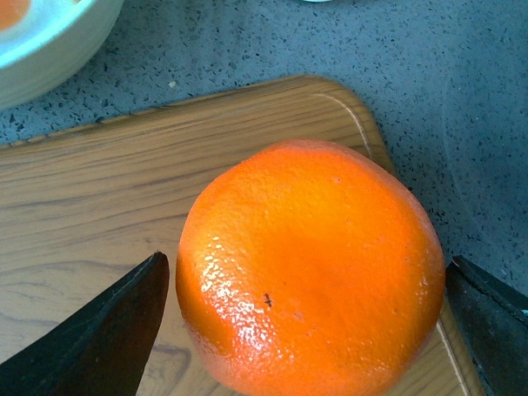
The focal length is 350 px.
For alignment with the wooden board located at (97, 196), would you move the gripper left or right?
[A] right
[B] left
B
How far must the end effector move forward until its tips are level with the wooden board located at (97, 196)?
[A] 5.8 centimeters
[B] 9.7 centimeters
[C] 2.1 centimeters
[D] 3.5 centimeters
D
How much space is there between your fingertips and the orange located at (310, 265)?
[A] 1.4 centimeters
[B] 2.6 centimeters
B
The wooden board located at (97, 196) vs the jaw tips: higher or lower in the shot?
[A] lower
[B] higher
B
